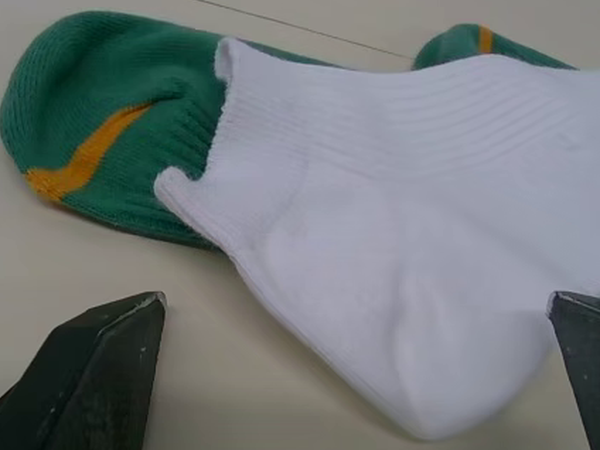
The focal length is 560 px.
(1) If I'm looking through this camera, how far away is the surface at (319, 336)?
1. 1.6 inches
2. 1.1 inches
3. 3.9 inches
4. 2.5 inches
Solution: 3
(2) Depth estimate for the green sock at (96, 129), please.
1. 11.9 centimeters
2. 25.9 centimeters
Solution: 1
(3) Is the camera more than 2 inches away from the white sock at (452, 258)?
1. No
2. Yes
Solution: 2
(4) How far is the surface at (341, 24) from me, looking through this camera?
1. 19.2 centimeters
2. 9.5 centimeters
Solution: 1
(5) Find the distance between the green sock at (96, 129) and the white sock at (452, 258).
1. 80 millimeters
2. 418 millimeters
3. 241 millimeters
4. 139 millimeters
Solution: 1
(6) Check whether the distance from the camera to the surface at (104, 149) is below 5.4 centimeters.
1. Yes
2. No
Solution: 2
